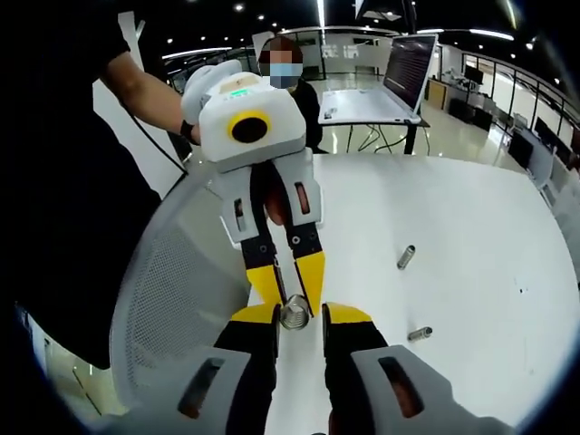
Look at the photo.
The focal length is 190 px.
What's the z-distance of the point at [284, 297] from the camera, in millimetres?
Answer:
The point at [284, 297] appears at a camera distance of 133 millimetres.
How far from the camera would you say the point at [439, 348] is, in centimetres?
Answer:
The point at [439, 348] has a depth from the camera of 18.4 centimetres.
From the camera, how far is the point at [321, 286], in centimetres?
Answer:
The point at [321, 286] has a depth from the camera of 13.0 centimetres.
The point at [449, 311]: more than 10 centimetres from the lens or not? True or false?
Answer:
True
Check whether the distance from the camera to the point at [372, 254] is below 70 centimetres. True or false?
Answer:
True
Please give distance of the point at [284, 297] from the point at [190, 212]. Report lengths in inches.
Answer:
Going straight from the point at [284, 297] to the point at [190, 212] covers 9.5 inches.
